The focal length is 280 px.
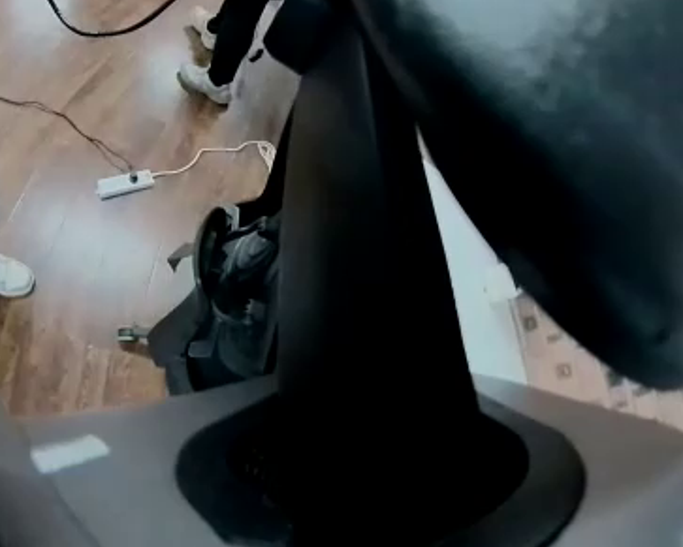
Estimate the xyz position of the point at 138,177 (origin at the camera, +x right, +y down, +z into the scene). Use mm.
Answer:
(-746, -314, 904)

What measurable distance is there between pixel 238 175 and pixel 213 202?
0.19m

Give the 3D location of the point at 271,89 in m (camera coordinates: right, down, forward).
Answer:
(-0.469, -1.116, 1.532)

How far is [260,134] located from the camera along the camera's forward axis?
4.519 feet

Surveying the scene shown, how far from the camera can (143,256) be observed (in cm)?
90.0

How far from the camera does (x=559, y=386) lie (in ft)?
2.06

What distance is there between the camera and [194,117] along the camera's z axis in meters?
1.14

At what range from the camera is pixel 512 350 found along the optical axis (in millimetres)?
710

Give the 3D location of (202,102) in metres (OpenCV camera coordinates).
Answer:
(-0.707, -0.795, 1.183)

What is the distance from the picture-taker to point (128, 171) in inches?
35.44

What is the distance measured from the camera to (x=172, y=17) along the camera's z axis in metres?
1.14

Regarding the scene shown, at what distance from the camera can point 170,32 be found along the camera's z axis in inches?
43.98

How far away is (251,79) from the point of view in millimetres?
1439

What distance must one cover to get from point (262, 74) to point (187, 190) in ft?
3.37
